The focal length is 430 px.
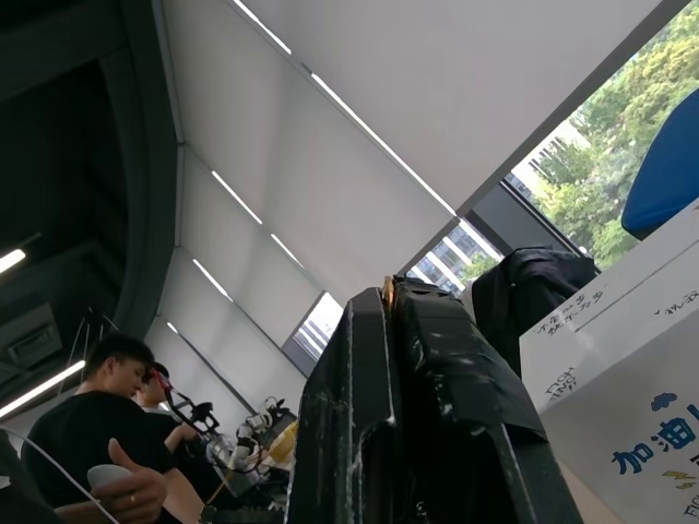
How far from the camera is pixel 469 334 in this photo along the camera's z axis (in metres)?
0.069

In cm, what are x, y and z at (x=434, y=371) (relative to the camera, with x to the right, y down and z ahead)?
(1.4, 1.5, 6.2)

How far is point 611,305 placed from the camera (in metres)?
0.246

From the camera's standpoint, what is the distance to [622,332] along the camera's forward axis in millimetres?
215

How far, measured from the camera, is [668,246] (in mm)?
243

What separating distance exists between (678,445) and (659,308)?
62 mm

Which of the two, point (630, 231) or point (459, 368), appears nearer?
point (459, 368)

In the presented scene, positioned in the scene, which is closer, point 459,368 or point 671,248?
point 459,368

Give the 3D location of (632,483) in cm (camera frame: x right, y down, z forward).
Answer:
(14.2, 10.5, 20.7)

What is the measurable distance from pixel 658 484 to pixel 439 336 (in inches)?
8.32

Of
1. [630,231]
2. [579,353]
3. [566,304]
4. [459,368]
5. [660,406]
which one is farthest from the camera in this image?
[630,231]

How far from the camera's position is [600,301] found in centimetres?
26.1

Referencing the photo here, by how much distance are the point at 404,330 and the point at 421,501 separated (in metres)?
0.026

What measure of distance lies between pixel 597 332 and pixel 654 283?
0.038 m

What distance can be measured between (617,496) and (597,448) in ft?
0.087

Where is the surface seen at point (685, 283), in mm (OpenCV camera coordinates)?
(164, 8, 202)

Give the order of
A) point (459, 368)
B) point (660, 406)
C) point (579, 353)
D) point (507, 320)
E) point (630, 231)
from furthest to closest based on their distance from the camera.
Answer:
point (507, 320), point (630, 231), point (579, 353), point (660, 406), point (459, 368)

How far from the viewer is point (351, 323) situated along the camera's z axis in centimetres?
7.5

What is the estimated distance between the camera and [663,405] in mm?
194

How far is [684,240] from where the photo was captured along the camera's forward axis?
234 mm

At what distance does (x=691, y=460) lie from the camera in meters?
0.194
